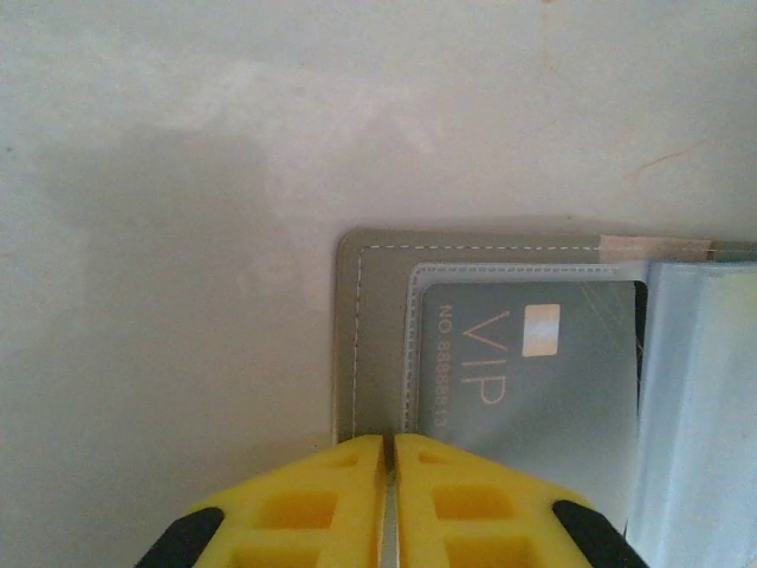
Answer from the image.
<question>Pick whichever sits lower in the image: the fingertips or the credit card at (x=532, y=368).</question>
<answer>the fingertips</answer>
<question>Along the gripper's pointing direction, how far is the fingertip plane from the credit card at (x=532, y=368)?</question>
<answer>about 1.3 centimetres</answer>
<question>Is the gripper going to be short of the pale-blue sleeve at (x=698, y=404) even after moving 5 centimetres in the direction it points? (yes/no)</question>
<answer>no</answer>
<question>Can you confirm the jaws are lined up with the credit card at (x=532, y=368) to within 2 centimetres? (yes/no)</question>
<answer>no</answer>
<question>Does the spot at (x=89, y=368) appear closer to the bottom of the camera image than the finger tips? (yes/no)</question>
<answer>no</answer>
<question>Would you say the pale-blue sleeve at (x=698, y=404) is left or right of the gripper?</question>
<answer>right</answer>
